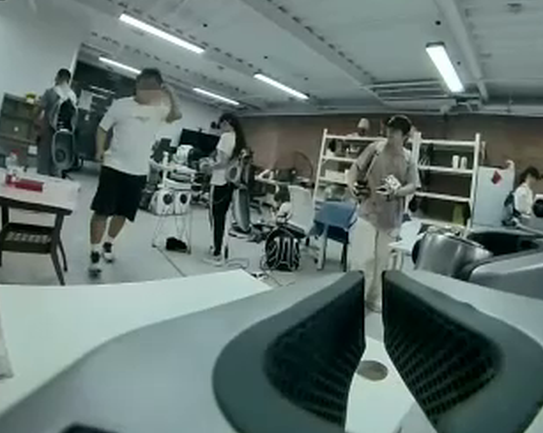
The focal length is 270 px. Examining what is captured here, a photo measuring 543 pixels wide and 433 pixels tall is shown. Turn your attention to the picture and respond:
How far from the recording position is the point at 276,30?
3.062 meters

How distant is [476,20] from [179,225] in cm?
456.9

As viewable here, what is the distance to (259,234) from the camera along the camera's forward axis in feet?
13.159

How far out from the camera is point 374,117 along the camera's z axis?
14.031 feet

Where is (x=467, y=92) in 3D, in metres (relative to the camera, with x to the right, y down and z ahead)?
(2.856, -1.770, 2.917)

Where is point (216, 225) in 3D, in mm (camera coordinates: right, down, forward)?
(-579, 100, 3020)

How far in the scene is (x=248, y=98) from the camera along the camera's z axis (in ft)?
18.293

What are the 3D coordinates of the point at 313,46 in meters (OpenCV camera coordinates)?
(0.433, -2.183, 3.004)

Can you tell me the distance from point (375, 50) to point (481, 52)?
1.447 metres

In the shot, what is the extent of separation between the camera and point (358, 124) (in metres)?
4.421

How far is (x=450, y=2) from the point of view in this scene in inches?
52.45

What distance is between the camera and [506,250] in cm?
16.4

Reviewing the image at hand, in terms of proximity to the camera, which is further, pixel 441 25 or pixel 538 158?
pixel 538 158

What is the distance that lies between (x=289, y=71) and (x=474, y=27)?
336.4 centimetres

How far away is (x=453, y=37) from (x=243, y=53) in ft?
11.260

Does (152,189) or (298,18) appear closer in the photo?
(298,18)

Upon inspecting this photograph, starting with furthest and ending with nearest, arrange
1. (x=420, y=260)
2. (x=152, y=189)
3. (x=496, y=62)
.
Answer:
1. (x=152, y=189)
2. (x=496, y=62)
3. (x=420, y=260)

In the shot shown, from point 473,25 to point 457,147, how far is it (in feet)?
6.536

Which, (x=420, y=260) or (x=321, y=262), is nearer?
(x=420, y=260)

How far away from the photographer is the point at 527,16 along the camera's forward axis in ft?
3.940

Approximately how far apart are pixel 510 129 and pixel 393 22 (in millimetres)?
2473

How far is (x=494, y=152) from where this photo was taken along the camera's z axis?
2.896m

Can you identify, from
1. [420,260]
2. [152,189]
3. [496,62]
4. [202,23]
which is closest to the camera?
[420,260]
